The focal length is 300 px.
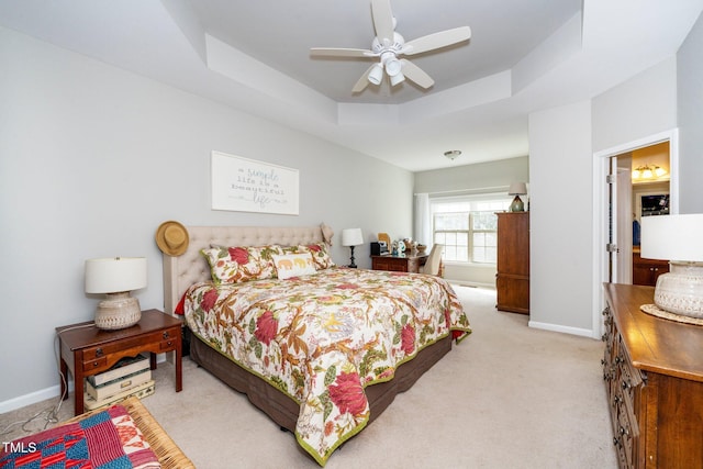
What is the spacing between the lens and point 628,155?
3736mm

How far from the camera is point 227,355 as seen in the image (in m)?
2.18

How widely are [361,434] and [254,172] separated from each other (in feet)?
9.26

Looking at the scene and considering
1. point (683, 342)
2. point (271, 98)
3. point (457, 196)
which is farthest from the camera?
point (457, 196)

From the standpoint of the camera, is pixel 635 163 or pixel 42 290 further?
pixel 635 163

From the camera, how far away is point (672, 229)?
1.38m

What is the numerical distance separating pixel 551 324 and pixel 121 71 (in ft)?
16.5

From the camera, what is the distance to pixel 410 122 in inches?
154

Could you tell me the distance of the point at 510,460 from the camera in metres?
1.56

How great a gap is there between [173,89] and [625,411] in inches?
156

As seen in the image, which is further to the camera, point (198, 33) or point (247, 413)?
point (198, 33)

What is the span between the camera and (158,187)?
9.03 feet

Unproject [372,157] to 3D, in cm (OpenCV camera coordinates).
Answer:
(40, -143, 559)

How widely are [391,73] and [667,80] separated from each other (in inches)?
89.6

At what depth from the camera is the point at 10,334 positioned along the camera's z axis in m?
2.04

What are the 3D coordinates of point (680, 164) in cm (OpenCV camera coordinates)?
(254, -54, 232)

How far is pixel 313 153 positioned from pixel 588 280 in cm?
369

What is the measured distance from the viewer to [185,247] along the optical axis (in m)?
2.79

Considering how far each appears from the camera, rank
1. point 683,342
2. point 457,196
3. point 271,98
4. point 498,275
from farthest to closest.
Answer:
point 457,196
point 498,275
point 271,98
point 683,342

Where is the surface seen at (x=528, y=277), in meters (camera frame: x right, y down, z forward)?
(2.51, 0.61, 4.25)

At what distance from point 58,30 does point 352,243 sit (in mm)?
3545

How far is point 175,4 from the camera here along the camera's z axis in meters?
2.04

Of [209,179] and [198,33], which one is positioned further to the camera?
[209,179]
